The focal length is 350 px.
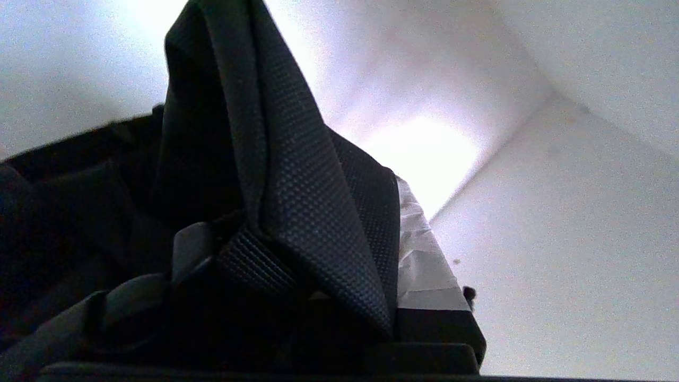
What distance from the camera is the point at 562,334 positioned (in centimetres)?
53.9

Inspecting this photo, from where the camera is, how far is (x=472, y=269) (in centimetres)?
68.2

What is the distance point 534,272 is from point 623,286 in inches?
4.93

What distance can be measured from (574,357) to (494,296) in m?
0.152

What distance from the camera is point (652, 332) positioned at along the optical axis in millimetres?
458

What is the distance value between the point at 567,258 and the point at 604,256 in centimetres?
5.2

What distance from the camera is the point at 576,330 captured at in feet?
1.723

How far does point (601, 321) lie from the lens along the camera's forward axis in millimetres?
504

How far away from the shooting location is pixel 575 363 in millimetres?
514

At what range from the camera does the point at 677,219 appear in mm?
437

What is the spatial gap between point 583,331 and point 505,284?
0.447 ft

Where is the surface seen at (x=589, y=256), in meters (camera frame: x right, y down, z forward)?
(0.396, 0.093, 0.541)

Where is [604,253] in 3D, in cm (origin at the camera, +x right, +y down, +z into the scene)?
(40.9, 8.5, 52.5)

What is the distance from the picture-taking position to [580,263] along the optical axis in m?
0.547

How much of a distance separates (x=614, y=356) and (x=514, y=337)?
141 mm

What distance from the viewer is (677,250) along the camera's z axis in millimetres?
451

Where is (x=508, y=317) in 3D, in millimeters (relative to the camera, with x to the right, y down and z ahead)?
(300, 212, 609)
